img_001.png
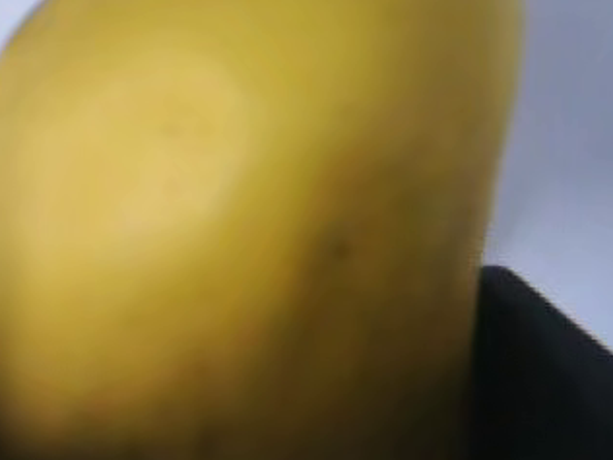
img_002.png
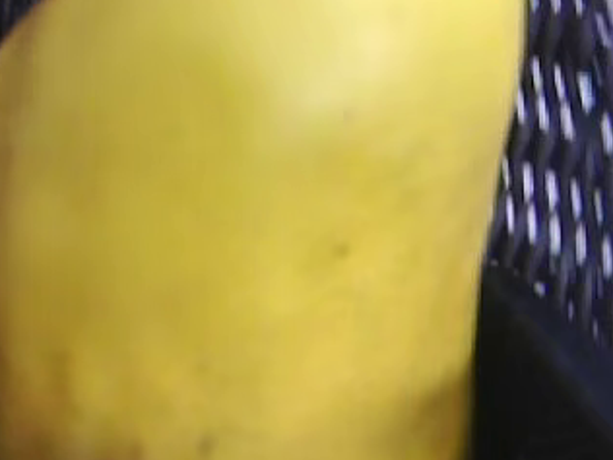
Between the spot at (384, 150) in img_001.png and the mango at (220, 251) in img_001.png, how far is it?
17 mm.
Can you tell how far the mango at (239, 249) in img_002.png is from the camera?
81 mm.
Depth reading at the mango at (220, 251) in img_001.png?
81 mm.
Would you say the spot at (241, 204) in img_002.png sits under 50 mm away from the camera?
Nope.
